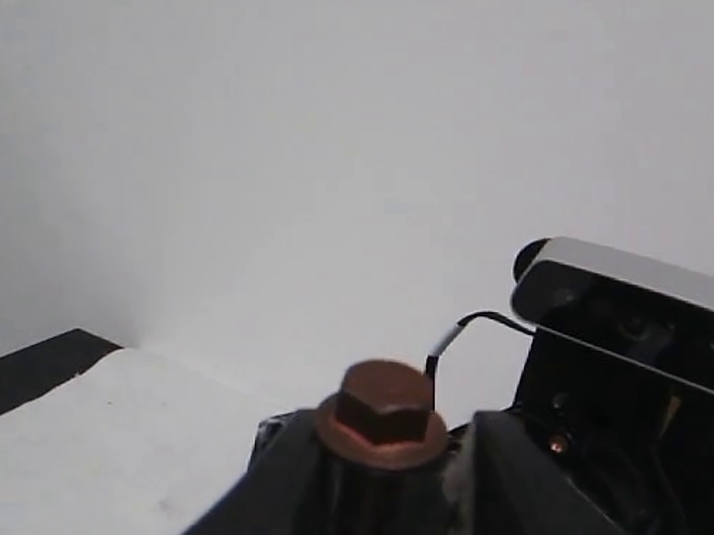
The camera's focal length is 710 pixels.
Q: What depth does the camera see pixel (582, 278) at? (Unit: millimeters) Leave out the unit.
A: 203
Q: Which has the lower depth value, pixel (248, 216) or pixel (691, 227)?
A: pixel (691, 227)
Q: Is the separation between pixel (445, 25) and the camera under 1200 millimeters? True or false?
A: True
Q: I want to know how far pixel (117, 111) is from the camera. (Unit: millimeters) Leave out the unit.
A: 734
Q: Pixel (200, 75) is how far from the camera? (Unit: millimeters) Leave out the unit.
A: 687
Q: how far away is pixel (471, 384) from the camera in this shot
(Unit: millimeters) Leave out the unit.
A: 694
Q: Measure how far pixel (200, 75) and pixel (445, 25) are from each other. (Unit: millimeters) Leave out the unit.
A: 244
